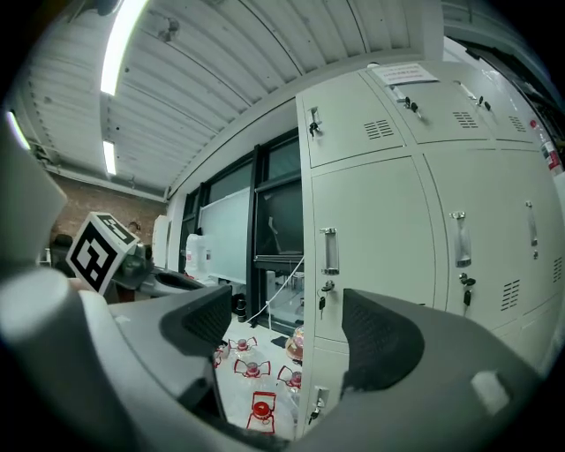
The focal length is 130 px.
(1) Which is further into the scene, the surface at x=175, y=245 or the surface at x=316, y=308? Answer in a sentence.
Solution: The surface at x=175, y=245 is deeper.
(2) What's the as-the-crow-flies distance from the door handle at x=328, y=252 to the surface at x=175, y=245? A rough figure will do. Tell me briefly.
Solution: Roughly 3.7 m.
(3) Compute the depth of the door handle at x=328, y=252 in camera coordinates. A rough figure will do. Tell me briefly.
Solution: Depth: 0.3 m.
(4) Quick one: depth of the surface at x=253, y=259? A rough figure will do. Tell me briefly.
Solution: 1.4 m or so.
(5) From this vantage point, how far off is the surface at x=203, y=219? A rough figure will do. Answer in a sentence.
Solution: That's 2.4 m.
(6) The surface at x=251, y=328 and the surface at x=161, y=214: which one is nearer to the camera? Answer in a sentence.
Solution: The surface at x=251, y=328 sits closer.
